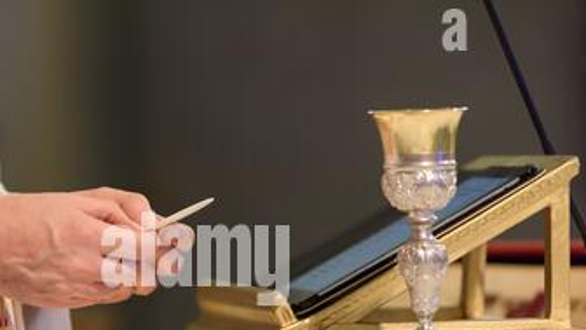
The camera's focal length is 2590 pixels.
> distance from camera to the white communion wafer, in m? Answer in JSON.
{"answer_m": 2.02}
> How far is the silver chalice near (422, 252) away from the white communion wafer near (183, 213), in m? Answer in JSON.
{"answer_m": 0.26}
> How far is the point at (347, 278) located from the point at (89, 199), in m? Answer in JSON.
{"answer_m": 0.31}
